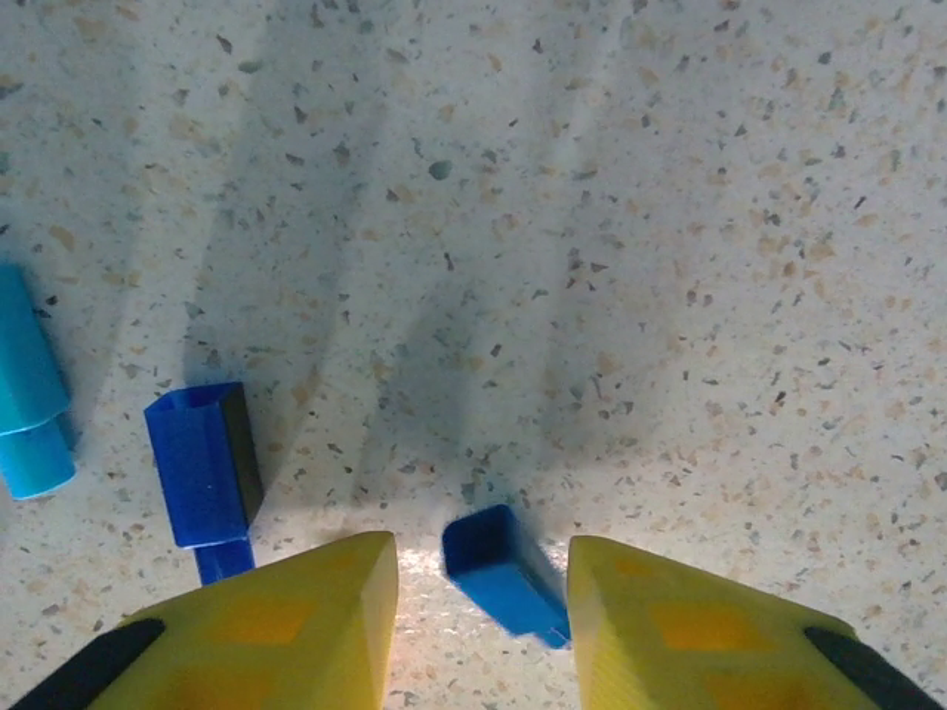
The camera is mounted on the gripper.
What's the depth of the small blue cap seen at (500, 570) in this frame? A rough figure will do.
roughly 10 cm
